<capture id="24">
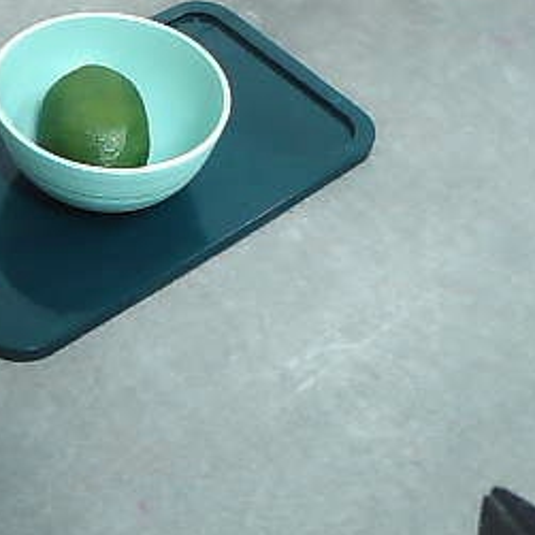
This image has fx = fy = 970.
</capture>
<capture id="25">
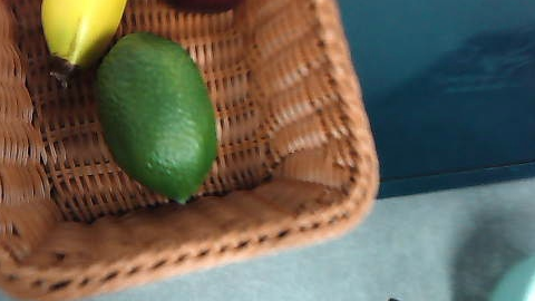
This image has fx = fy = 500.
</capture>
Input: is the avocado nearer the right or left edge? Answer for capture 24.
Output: left
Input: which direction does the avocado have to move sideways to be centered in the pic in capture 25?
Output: right
